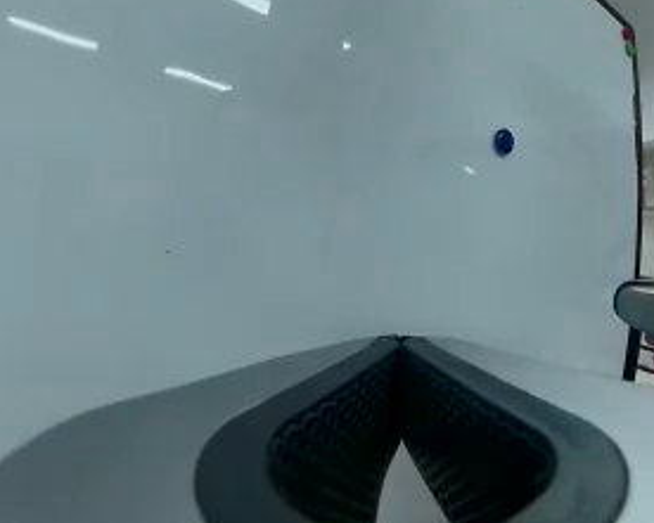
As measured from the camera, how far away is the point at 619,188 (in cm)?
46.5

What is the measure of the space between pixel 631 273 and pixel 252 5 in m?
0.701

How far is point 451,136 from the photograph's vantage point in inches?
12.84

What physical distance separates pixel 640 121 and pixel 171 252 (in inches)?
31.39

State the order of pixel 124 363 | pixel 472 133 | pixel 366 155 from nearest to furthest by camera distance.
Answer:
pixel 124 363 < pixel 366 155 < pixel 472 133

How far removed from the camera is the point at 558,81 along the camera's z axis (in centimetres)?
38.3

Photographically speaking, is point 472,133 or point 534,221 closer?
point 472,133

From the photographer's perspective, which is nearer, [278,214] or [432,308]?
[278,214]

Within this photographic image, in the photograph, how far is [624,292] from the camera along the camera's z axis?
17.4 cm

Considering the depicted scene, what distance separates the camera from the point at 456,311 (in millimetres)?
353

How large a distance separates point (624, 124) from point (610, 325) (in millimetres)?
365

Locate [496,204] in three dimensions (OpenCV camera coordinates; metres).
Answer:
(0.183, -0.057, 0.357)

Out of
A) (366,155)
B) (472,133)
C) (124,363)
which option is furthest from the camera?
(472,133)

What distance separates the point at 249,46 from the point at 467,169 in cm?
24.0

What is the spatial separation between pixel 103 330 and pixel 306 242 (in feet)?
0.530

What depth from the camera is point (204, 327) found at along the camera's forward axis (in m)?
0.273

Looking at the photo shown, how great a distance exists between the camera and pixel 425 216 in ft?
1.067

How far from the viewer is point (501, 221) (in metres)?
0.363

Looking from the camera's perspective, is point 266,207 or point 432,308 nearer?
point 266,207

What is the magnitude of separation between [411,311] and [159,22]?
0.320 metres

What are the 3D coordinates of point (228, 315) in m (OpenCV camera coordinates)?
(-0.073, 0.041, 0.278)

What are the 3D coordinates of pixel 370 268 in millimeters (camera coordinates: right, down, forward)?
(37, 7, 313)

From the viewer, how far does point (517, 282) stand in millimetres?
383
